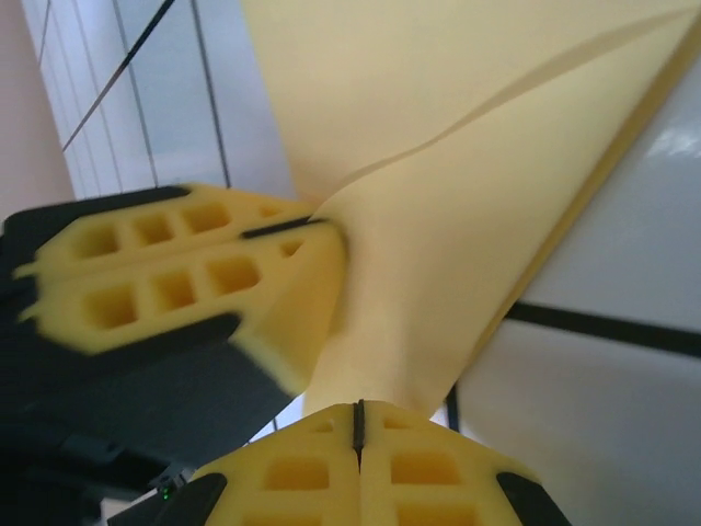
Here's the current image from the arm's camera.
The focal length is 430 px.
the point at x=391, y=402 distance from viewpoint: 0.112 metres
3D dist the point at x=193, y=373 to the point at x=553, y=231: 0.067 metres
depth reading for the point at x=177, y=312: 0.081 metres
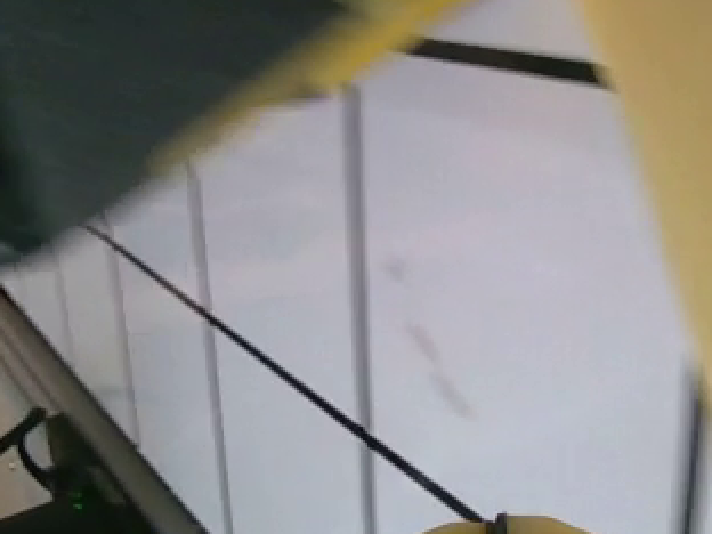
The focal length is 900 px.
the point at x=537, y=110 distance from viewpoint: 0.152 metres
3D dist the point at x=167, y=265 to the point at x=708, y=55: 0.251 metres
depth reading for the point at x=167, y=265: 0.340 metres
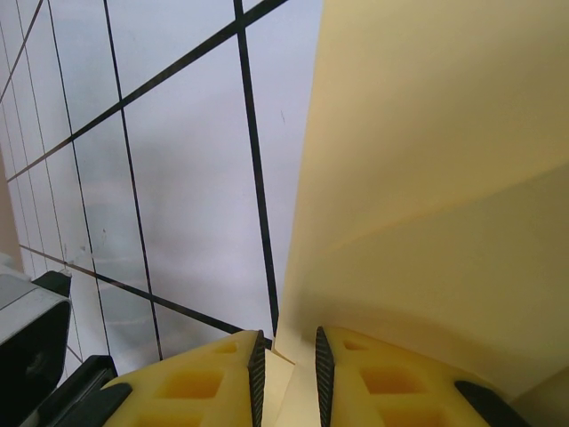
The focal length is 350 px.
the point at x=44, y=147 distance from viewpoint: 0.319 metres
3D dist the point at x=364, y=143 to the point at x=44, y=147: 0.342 metres
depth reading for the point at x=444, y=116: 0.066 metres
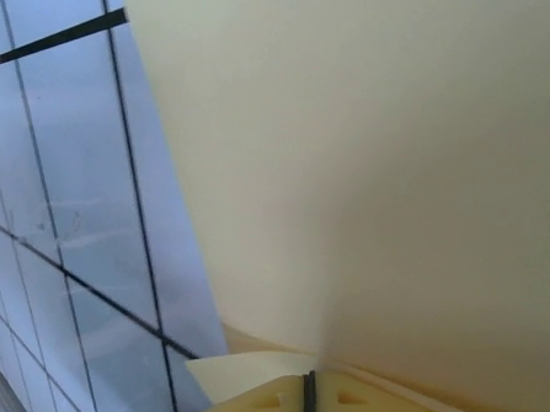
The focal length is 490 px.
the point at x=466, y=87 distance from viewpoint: 0.064 metres
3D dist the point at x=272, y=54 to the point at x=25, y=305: 0.315 metres
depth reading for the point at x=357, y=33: 0.075 metres
